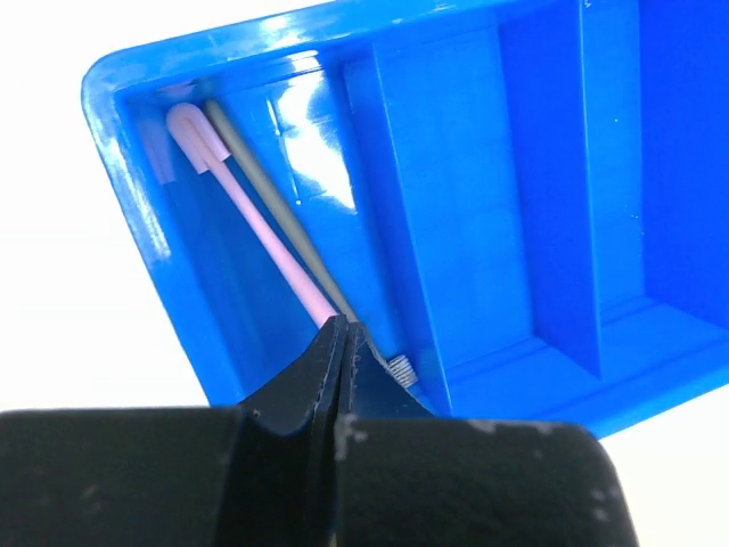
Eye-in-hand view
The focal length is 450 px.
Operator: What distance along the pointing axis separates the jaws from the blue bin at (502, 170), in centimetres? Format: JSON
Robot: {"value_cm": 11.8}
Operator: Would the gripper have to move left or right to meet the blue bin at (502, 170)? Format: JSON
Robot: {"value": "right"}
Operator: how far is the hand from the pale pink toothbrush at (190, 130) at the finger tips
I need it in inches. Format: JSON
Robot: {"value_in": 4.1}
